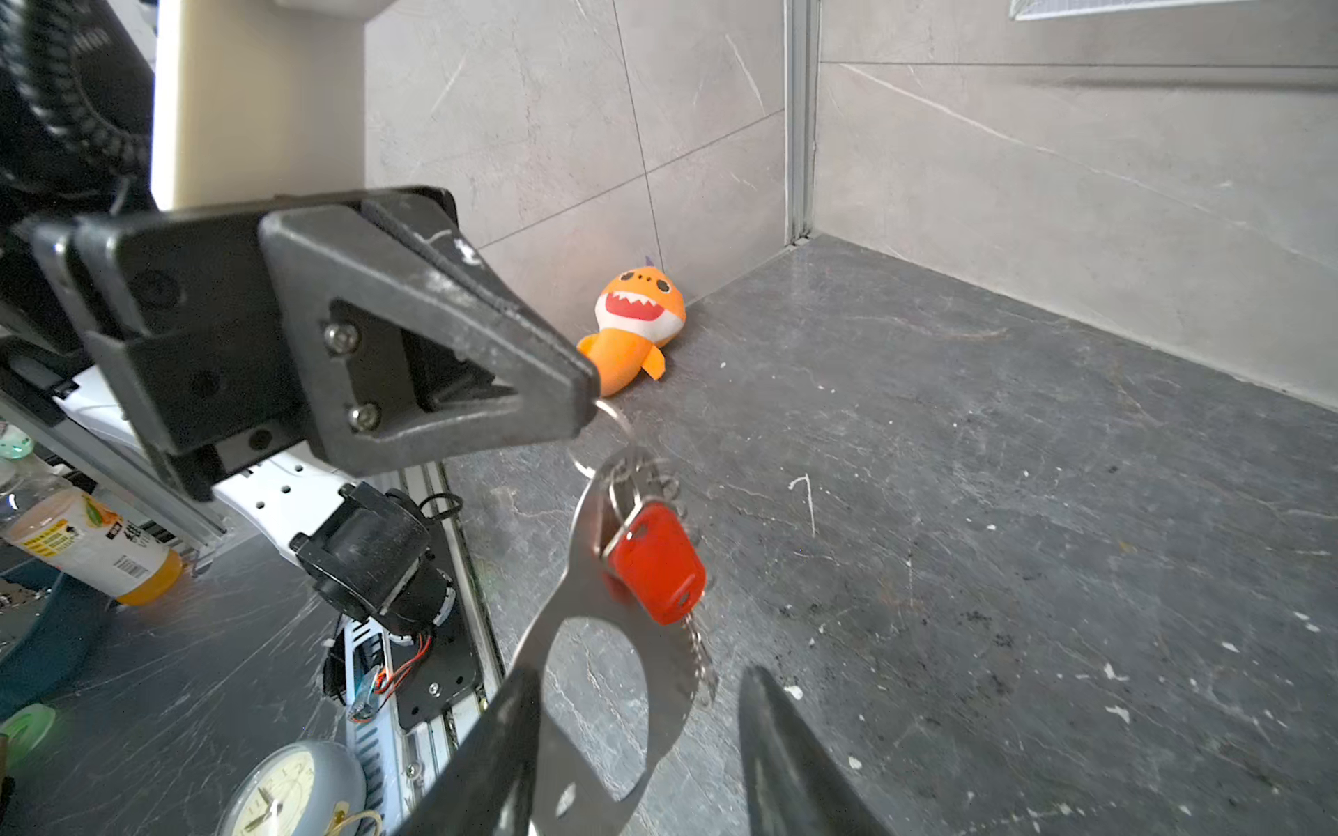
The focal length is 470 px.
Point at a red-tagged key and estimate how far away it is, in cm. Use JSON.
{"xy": [652, 559], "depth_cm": 12.5}
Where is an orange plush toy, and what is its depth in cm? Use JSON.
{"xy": [638, 308], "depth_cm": 62.2}
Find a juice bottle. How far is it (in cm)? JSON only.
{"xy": [81, 547], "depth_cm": 50.0}
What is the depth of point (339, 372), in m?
0.118
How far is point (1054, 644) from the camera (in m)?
0.332
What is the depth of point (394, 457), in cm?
12.9
